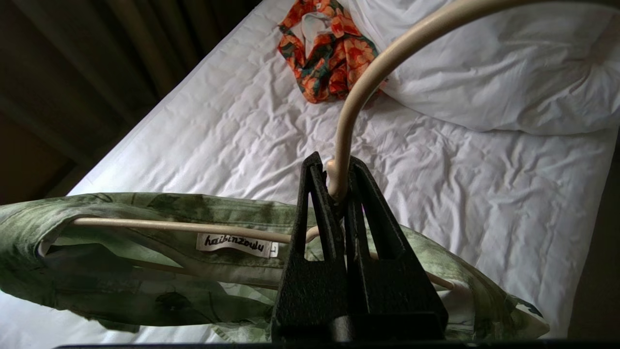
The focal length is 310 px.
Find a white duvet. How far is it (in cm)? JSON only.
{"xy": [496, 190], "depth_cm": 76.3}
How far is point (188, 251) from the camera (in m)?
0.179
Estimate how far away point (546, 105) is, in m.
0.753
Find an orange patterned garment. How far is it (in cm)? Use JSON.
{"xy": [328, 52], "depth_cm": 85.3}
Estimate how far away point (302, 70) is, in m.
0.933
